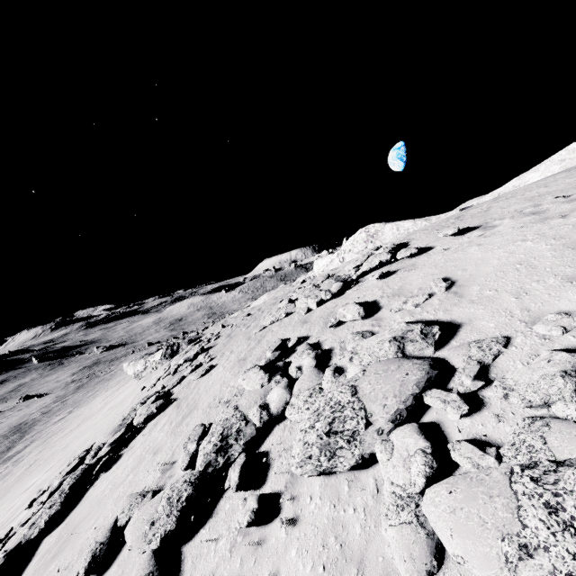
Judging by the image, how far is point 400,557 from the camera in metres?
3.37

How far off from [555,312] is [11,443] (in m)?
48.8

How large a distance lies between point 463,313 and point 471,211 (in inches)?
336

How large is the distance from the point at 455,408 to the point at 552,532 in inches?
66.1

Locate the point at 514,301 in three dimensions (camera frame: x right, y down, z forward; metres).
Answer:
(4.39, 0.25, 5.58)

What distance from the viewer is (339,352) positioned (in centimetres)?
770

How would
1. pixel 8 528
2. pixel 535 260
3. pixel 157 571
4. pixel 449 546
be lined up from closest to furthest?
pixel 449 546, pixel 157 571, pixel 535 260, pixel 8 528

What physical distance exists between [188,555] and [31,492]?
17.0 metres

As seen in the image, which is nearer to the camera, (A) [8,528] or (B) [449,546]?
(B) [449,546]

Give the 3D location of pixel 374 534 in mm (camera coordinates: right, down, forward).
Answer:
(1140, 3232, 3781)

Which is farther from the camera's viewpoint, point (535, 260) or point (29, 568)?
point (29, 568)

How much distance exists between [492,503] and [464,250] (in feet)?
23.2

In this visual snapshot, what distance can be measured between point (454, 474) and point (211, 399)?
8.26 meters

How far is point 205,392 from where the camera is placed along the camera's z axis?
11.1 meters

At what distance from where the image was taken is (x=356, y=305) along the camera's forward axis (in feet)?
28.8

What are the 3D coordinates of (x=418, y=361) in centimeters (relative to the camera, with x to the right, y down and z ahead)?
(242, 136, 533)

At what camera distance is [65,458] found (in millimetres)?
17891

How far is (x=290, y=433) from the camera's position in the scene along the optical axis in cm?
631

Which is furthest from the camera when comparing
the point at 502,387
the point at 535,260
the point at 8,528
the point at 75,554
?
the point at 8,528

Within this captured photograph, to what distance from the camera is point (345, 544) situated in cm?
388

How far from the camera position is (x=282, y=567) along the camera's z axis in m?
4.13

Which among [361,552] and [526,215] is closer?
[361,552]

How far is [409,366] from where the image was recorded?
17.3 ft
